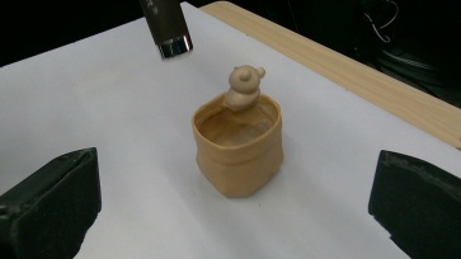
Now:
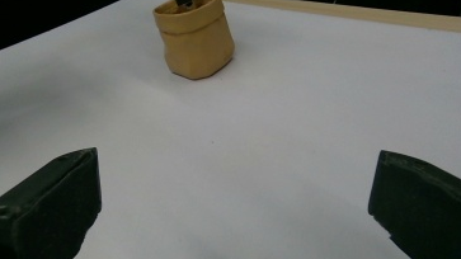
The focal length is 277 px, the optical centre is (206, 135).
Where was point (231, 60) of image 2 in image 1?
[276, 173]
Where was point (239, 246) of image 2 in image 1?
out of view
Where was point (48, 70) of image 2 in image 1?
[66, 114]
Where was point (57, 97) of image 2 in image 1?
hidden
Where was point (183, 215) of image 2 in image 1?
out of view
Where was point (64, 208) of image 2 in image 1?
on the gripper
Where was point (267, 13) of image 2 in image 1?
[326, 92]
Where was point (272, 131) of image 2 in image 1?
out of view
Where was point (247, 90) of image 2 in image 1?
[289, 240]
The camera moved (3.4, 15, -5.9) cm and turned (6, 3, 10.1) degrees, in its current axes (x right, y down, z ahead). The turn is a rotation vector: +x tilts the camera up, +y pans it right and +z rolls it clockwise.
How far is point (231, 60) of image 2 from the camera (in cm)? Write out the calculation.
Same point in image 1: (276, 173)
Lens distortion: small
Corrected for the turn = (276, 173) rotated by (-6, -3, -10.1) degrees = (270, 190)
Disparity in y = 190 - 60 = 130 px
Pixels from centre = 190 - 135 = 55 px
Depth = (focal length * move down - pixels from centre * move ahead) / disparity = (277 * 15 - 55 * (-5.9)) / 130 = (4155 - (-324.5)) / 130 = 4479.5 / 130 = 34.5 cm
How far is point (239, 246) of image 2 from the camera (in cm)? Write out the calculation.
Same point in image 1: out of view, so can't triangulate
Estimated depth ~ 17.0 cm
